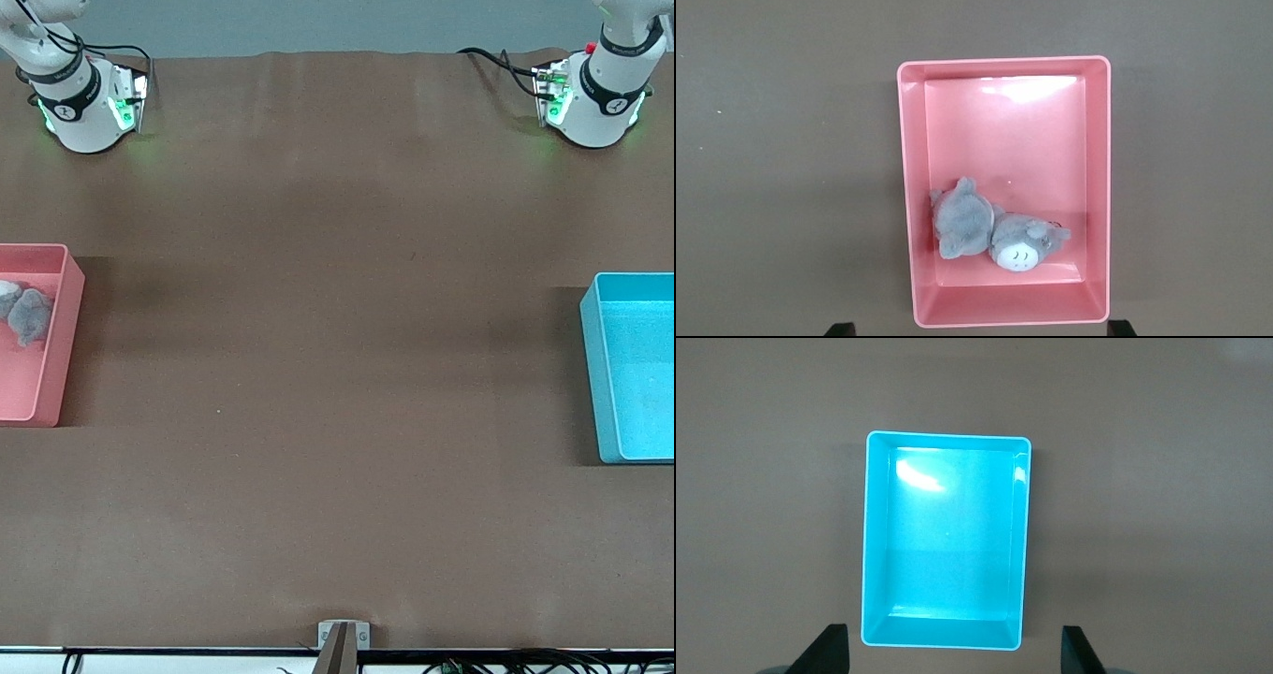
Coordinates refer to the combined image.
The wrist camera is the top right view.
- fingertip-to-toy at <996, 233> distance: 38 cm.
